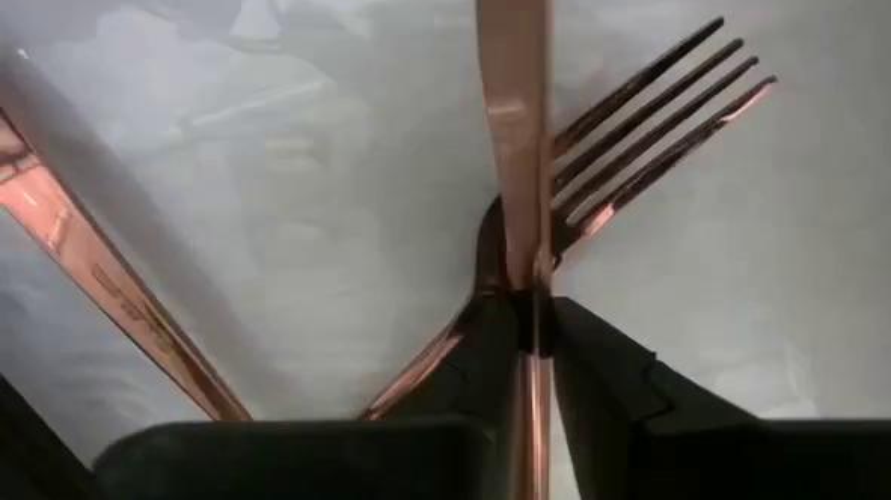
In this shot, which object is closer to the gripper's fingertips, the flat blade near [519, 256] or the fork near [649, 113]?
Answer: flat blade
Which way in the image, up or down, should the robot move the knife near [513, 142] to put it at the flat blade near [519, 256]?
Answer: down
To bring the knife near [513, 142] to the fork near [649, 113], is the motion to the right or to the left in the image?
Answer: right
Say the robot moves its gripper 2 centimeters forward in the direction it's pointing. Would the fingertips end up past where they'd be level with the knife near [513, 142]? Reply YES or NO.
Answer: YES.
